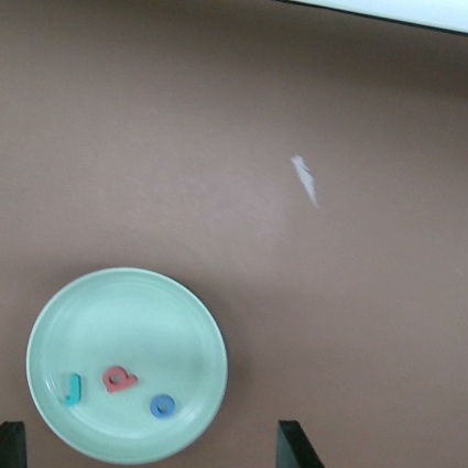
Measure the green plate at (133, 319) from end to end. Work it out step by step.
Actual size: about 19.8 cm
Opposite edges: (26, 365), (226, 365)
Size in pixels = 226 - 26 = 200 px
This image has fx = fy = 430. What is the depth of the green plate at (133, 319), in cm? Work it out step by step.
Distance from the camera = focal length * actual size / size in pixels = 430 * 19.8 / 200 = 42.6 cm
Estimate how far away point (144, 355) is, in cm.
44.1
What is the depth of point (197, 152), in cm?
42.7
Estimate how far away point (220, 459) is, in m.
0.45
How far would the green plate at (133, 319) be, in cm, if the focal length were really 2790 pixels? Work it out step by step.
Distance from the camera = focal length * actual size / size in pixels = 2790 * 19.8 / 200 = 276.2 cm
